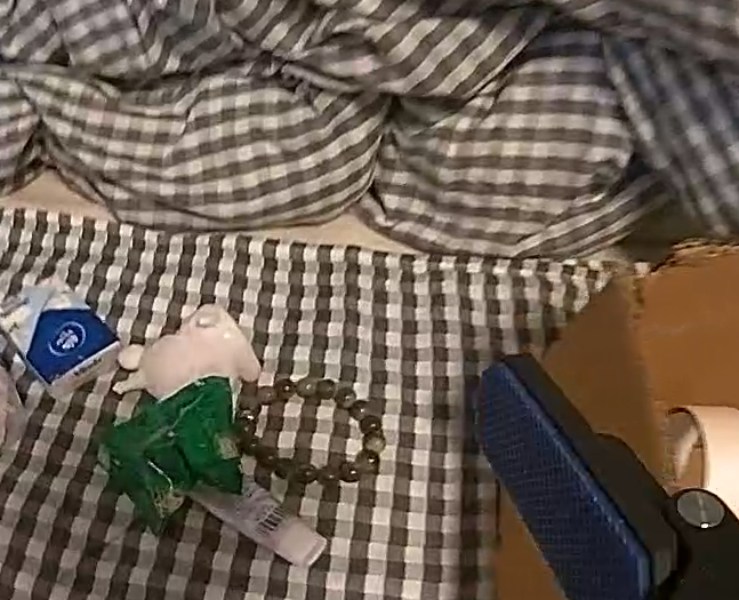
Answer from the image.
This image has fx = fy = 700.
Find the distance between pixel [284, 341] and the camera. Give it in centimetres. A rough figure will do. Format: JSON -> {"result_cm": 44}
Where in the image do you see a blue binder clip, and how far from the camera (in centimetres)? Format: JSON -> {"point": null, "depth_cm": null}
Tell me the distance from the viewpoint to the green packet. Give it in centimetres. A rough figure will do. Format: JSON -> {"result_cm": 34}
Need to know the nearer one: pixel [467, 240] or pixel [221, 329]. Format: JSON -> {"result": "pixel [221, 329]"}
